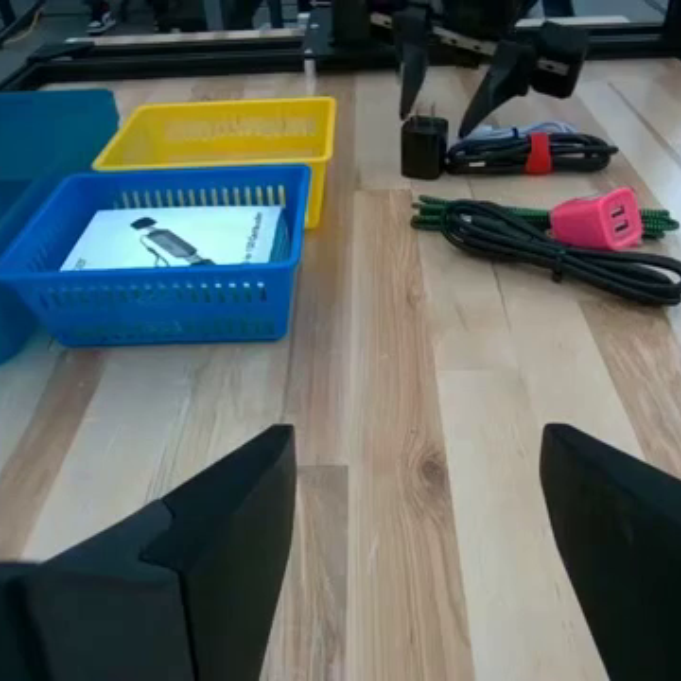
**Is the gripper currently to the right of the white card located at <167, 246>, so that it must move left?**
Yep

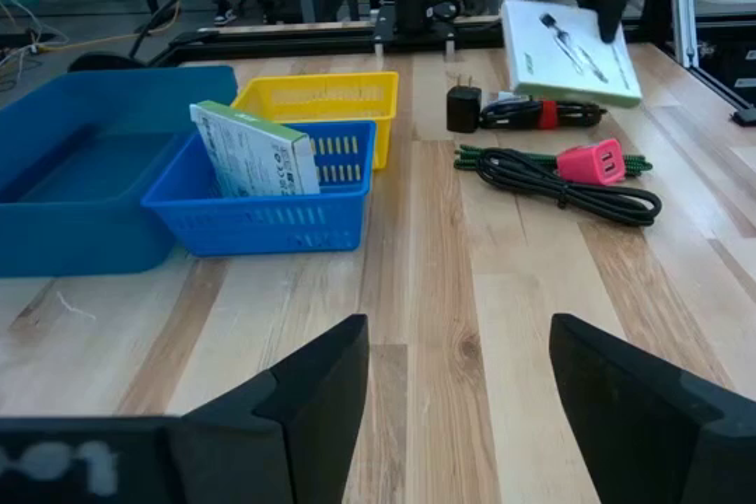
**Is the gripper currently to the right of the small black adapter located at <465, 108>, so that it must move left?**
Nope

